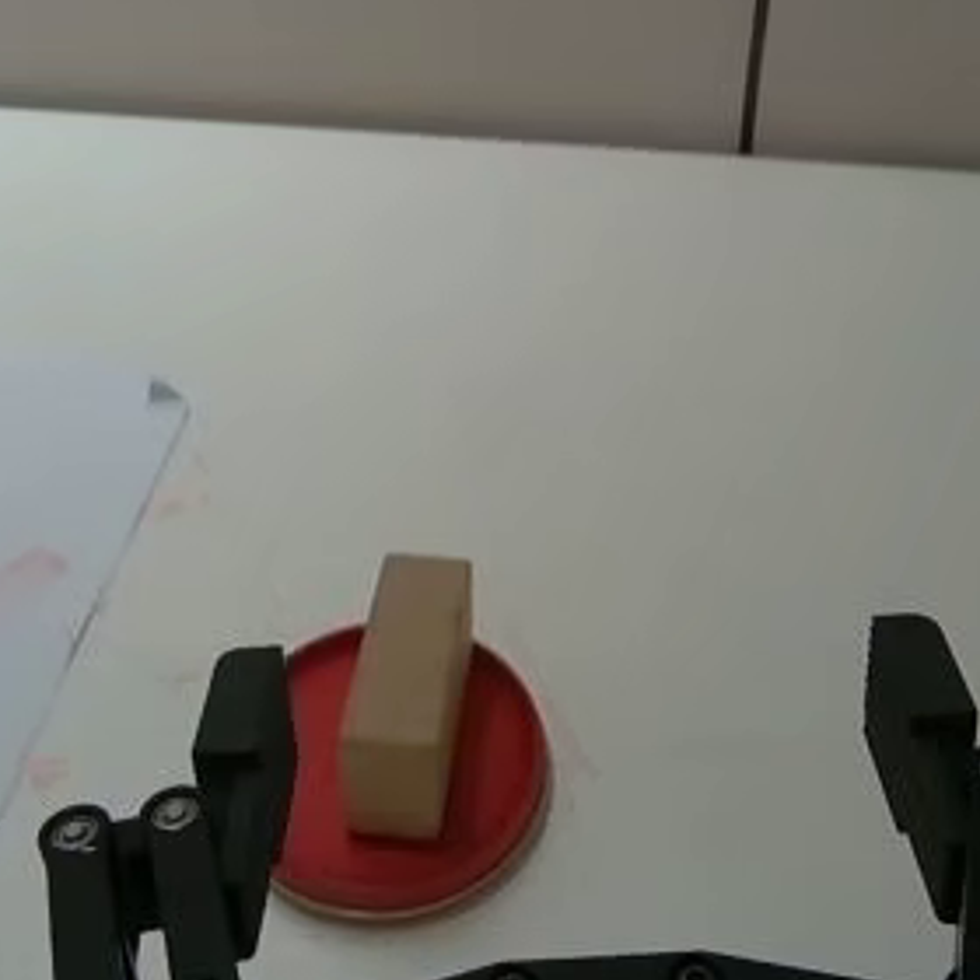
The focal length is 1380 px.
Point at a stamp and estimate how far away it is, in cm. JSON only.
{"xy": [411, 691], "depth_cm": 25.6}
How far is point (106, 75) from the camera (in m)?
0.486
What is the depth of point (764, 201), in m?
0.448
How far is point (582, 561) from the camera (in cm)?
33.4
